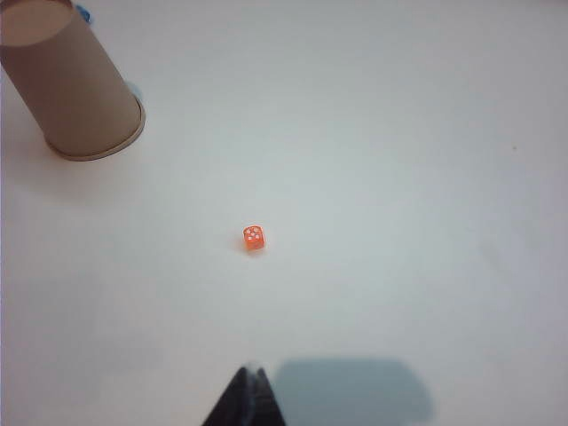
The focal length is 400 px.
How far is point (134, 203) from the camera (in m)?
0.285
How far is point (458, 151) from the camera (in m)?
0.306
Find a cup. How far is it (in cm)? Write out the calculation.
Location: (75, 89)
Edges: (22, 98), (104, 49)
Size in pixels = √((104 - 22)² + (98 - 49)²) = 96 px
Physical size ≈ 6.1 cm
Distance from the camera = focal length × physical size / size in pixels = 400 × 6.1 / 96 = 25.4 cm
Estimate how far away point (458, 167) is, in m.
0.299
